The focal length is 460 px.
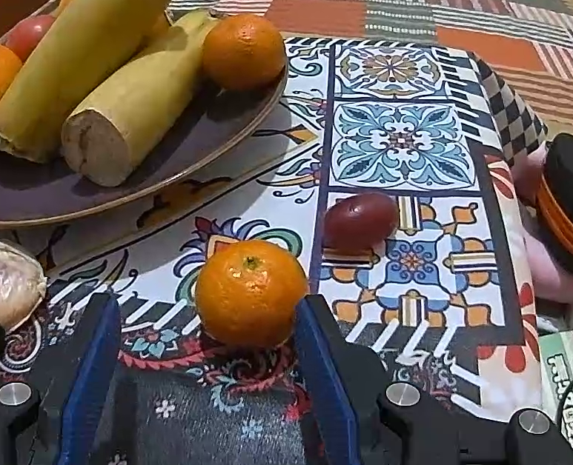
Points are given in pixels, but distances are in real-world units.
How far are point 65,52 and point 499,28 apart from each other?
2.571 feet

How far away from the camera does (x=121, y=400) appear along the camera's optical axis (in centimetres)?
12.7

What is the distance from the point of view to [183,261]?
6.48 inches

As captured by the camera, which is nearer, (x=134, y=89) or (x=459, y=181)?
(x=134, y=89)

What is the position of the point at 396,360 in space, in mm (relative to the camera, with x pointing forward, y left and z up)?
(136, -35, -39)

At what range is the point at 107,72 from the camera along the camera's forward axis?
0.570 ft

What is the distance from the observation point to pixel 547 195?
1.123 feet

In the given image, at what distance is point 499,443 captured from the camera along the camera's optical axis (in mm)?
74

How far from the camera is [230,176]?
19.4 centimetres

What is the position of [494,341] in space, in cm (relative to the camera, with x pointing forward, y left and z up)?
(13.6, -6.9, -3.6)

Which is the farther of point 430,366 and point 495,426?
point 430,366

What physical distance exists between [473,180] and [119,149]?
14.4cm

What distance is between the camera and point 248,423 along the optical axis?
0.124 metres

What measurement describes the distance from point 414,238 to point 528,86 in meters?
0.556

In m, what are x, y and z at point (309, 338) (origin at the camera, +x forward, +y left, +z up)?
(0.106, -0.006, -0.025)

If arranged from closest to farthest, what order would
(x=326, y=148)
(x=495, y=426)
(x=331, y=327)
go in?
1. (x=495, y=426)
2. (x=331, y=327)
3. (x=326, y=148)

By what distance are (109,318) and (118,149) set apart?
0.081 metres

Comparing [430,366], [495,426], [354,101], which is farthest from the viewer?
[354,101]

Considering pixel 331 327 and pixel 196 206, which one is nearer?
pixel 331 327

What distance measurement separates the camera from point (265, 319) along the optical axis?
0.407 ft

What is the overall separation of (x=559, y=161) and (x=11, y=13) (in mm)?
1069

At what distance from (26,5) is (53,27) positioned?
3.184ft

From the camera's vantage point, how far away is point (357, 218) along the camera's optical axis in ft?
0.518
